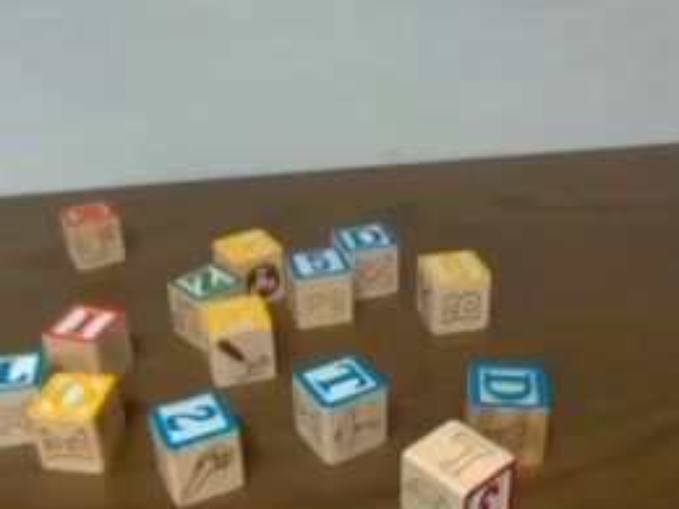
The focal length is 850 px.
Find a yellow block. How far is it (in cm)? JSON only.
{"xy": [74, 392], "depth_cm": 35.4}
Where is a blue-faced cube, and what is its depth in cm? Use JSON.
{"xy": [335, 387], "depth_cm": 35.0}
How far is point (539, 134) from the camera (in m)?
0.620
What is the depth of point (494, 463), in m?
0.302
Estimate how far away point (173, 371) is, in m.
0.418
